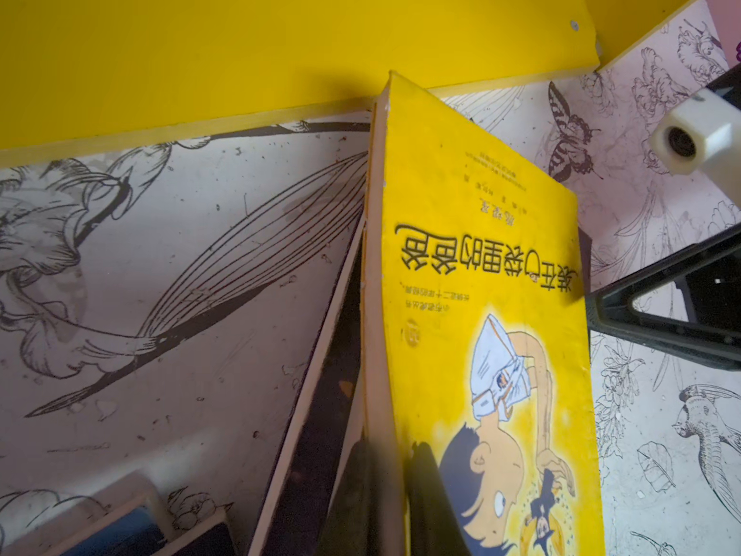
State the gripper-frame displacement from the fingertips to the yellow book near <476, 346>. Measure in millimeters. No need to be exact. About 35 mm to the right, 8 mm up and 41 mm forward.
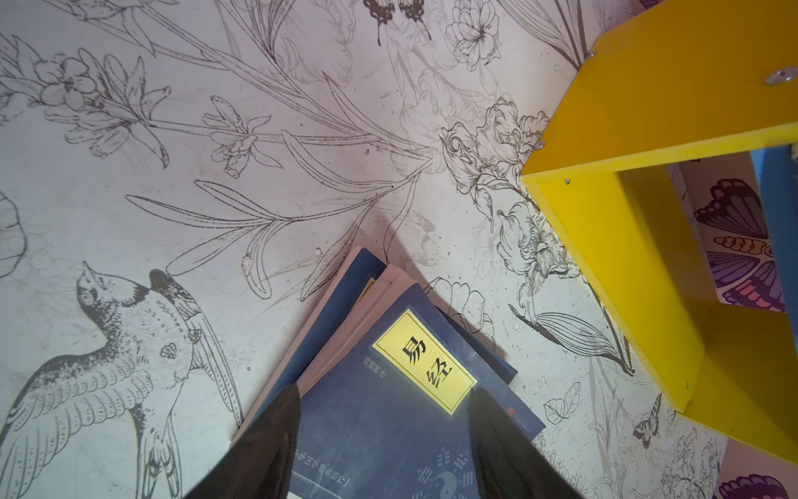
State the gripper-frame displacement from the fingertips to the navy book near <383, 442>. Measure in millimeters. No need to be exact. About 2 mm to the right, 100 mm down and 46 mm forward.
